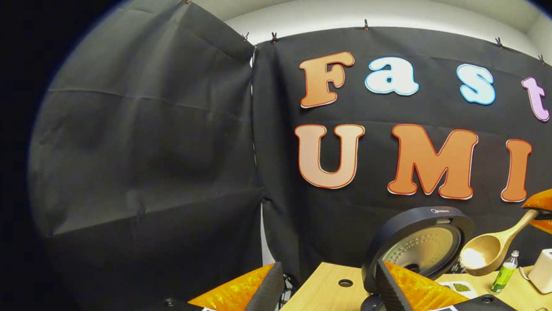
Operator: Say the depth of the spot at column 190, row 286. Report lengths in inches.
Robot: 23.1
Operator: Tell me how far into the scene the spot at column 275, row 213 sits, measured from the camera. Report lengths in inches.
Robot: 40.7
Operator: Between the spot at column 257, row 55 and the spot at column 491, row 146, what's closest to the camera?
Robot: spot at column 491, row 146
